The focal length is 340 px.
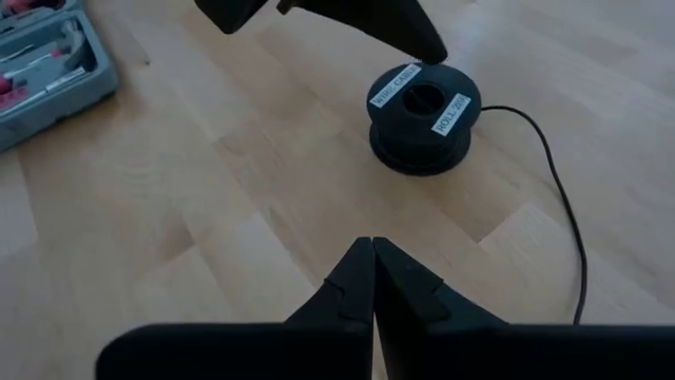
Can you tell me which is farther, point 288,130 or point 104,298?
point 288,130

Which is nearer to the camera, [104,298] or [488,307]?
[488,307]

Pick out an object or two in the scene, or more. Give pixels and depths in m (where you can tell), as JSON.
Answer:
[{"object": "spool", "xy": [423, 116], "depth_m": 0.204}, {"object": "wire", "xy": [569, 211]}]

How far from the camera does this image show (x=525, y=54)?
10.55 inches

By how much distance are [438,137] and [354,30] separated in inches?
6.53

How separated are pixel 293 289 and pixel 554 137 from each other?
0.193 m

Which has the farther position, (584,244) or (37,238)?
(37,238)

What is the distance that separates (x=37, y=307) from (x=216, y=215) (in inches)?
4.66

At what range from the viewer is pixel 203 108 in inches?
11.04

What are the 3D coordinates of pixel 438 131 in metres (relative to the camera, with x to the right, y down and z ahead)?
(0.056, -0.034, 0.198)

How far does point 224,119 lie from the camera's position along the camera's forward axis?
271 millimetres

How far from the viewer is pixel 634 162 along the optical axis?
209mm

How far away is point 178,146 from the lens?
262 millimetres

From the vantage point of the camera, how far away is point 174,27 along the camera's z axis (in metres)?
0.346

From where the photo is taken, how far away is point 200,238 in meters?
0.219

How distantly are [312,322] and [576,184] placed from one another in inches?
8.33

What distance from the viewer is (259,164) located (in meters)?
0.244

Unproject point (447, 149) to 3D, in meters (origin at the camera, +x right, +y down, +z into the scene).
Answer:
(0.066, -0.026, 0.213)
